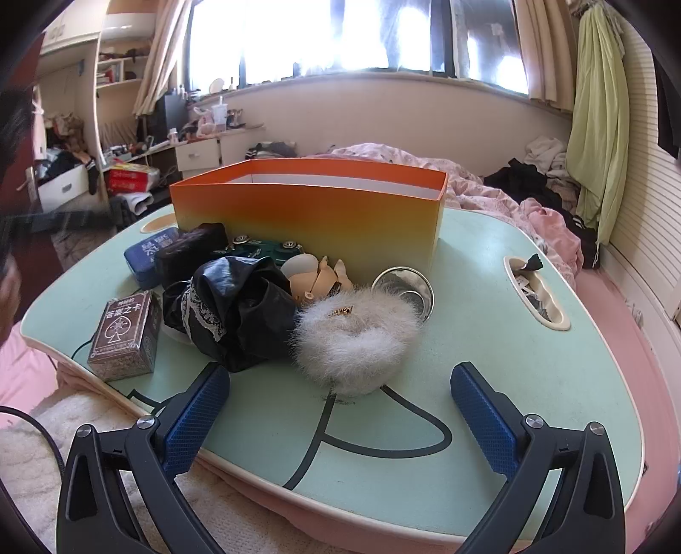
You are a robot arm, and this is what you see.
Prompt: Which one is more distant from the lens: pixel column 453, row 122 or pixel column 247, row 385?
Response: pixel column 453, row 122

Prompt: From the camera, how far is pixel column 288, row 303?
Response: 11.6 centimeters

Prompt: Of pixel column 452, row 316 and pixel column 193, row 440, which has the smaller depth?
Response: pixel column 193, row 440

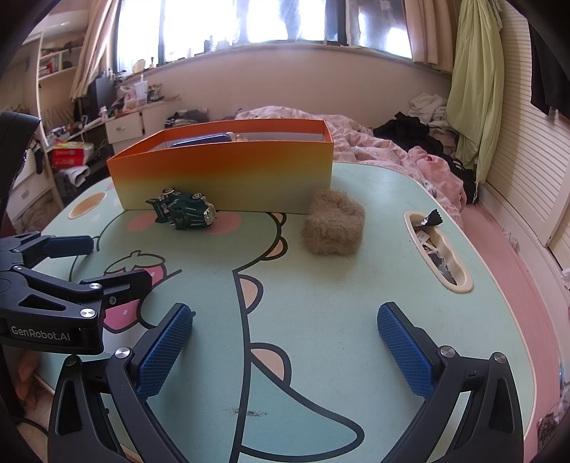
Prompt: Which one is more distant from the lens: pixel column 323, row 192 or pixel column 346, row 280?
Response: pixel column 323, row 192

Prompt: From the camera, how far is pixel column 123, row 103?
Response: 110.3 centimeters

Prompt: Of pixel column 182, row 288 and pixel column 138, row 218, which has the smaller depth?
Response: pixel column 182, row 288

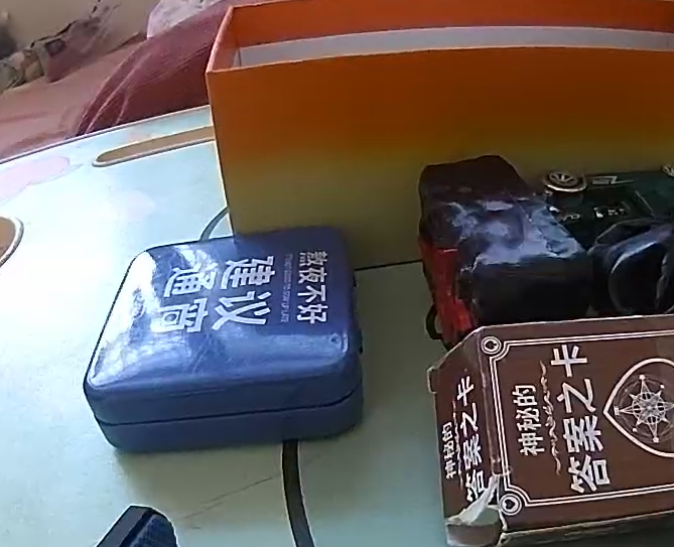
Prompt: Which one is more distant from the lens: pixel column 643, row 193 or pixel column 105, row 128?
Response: pixel column 105, row 128

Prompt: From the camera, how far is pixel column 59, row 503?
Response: 12.9 centimeters

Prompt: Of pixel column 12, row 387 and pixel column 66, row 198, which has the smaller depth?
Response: pixel column 12, row 387

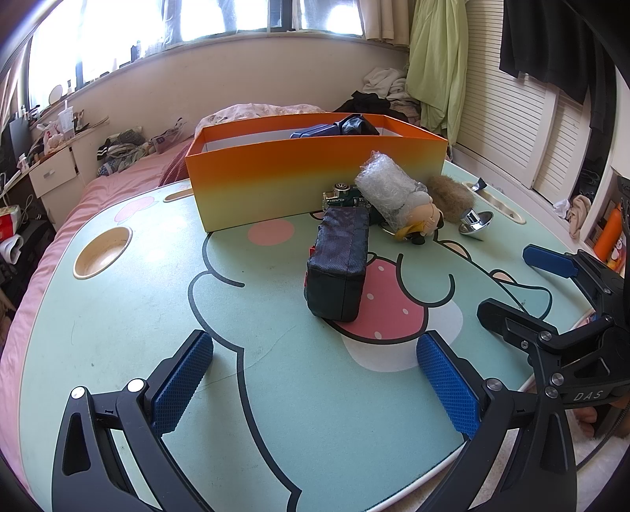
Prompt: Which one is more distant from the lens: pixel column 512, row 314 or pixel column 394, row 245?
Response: pixel column 394, row 245

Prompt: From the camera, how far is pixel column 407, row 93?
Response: 98.3 centimeters

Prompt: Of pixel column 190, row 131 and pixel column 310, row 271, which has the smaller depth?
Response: pixel column 310, row 271

